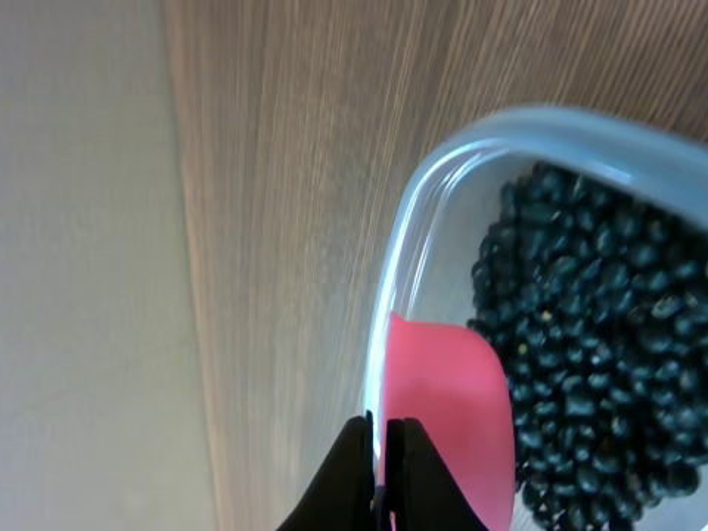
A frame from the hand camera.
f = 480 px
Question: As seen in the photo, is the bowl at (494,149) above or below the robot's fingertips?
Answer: Above

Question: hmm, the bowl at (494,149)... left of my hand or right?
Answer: Right

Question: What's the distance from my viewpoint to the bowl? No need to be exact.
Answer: 116 mm

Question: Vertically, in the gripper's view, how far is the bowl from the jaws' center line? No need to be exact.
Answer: Up by 48 mm

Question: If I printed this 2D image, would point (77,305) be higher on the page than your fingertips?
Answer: Yes

